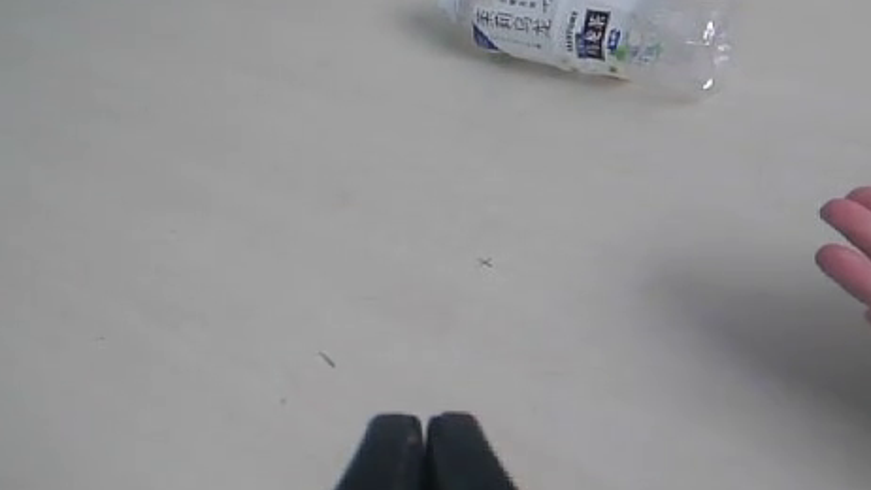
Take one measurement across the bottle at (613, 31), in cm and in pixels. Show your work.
True span ~ 20.7 cm
Edge pixels: (440, 6), (729, 48)
Apparent span = sqrt((729 - 440)**2 + (48 - 6)**2) = 292 px
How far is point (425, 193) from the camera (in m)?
0.583
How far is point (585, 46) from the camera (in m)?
0.592
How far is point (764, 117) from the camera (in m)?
0.572
